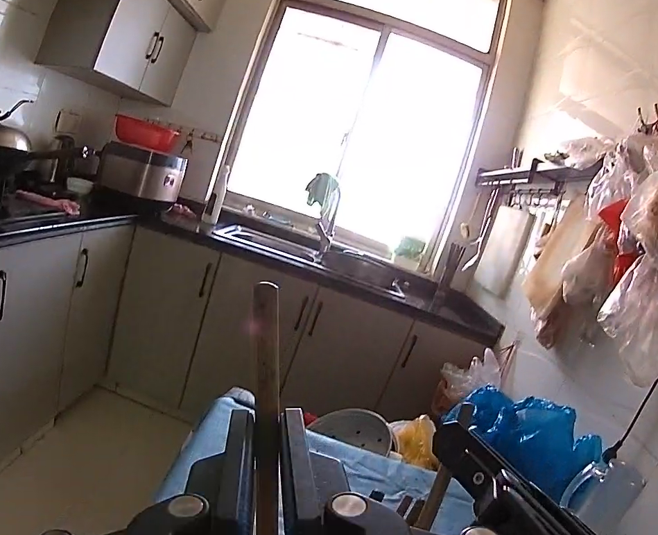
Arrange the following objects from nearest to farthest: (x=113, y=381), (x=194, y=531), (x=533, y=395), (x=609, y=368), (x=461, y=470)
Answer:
(x=194, y=531), (x=461, y=470), (x=609, y=368), (x=533, y=395), (x=113, y=381)

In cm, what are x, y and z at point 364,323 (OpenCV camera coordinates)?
(12.7, 19.8, 150.8)

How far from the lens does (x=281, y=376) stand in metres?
1.546

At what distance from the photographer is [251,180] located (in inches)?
82.31

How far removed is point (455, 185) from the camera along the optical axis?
2.005 meters

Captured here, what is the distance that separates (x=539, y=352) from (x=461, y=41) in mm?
1638

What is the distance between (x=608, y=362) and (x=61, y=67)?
1.923m

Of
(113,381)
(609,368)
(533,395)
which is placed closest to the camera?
(609,368)

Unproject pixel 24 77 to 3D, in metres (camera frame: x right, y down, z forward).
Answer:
(-1.069, -0.743, 1.154)

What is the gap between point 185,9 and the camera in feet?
5.073

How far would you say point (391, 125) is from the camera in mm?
2015

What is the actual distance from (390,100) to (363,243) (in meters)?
0.729

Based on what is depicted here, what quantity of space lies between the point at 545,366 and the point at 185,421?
1.364 metres

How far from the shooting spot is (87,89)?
1.563 meters

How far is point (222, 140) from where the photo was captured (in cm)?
194.9

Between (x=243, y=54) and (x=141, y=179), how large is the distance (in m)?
0.922

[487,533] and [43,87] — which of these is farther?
[43,87]

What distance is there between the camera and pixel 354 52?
198.4 centimetres

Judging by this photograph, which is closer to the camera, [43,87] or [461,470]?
[461,470]

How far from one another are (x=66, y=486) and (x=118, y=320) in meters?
0.712

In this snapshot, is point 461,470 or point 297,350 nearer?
point 461,470

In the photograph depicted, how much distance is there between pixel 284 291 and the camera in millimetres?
1495

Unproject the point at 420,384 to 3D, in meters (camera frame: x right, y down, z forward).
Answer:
(0.349, 0.424, 1.525)
